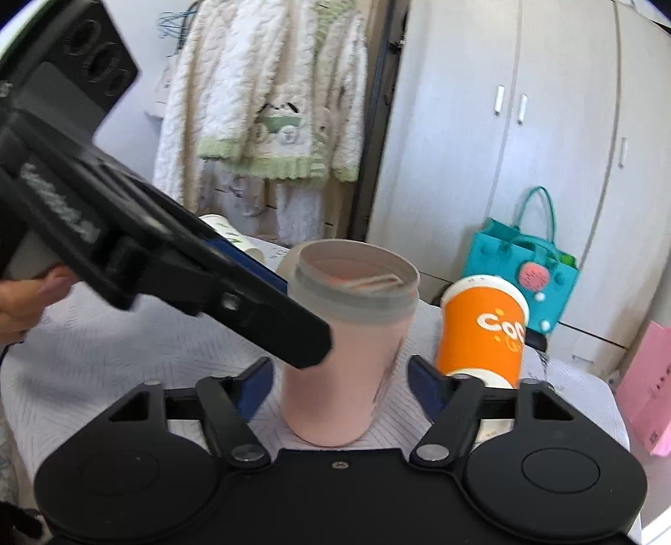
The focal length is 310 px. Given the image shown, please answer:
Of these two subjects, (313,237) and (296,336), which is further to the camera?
(313,237)

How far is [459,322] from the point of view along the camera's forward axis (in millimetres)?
229

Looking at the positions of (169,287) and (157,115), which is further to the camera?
(157,115)

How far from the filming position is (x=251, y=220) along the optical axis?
1.317 metres

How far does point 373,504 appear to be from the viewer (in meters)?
0.044

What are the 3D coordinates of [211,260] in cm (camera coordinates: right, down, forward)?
(-3.2, -0.8, 7.2)

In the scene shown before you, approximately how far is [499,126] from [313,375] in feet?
2.880

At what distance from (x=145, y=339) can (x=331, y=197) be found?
0.938 metres

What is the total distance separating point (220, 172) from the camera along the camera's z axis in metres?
1.188

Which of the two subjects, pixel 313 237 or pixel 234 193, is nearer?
pixel 313 237

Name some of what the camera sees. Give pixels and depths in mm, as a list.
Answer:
- white patterned counter (105,356): 192 mm

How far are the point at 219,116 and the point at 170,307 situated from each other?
496 mm

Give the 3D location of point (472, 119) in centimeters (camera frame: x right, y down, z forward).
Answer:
(37.2, -48.6, 72.9)

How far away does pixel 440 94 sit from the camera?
0.736 m

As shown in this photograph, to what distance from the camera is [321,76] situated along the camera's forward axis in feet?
2.198

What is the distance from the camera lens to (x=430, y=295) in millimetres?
960

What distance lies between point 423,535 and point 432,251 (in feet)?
3.066

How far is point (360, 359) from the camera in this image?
138mm
